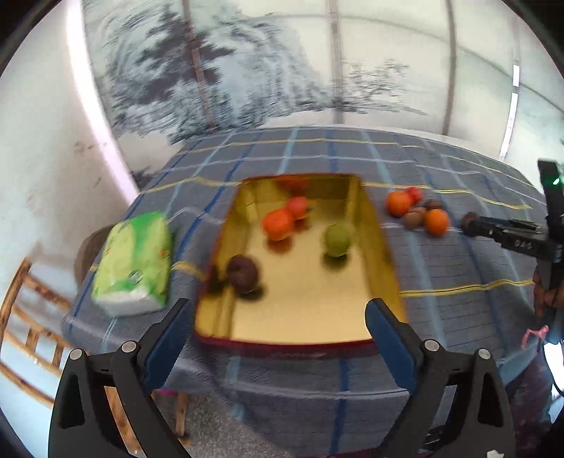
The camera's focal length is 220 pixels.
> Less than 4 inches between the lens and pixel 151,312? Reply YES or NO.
NO
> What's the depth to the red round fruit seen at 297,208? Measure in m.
0.290 metres
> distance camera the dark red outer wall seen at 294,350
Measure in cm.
15.1 centimetres
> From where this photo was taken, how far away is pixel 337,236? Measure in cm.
23.9 centimetres
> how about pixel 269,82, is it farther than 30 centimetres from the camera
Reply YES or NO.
YES
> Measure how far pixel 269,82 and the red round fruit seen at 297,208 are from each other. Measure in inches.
24.5 inches
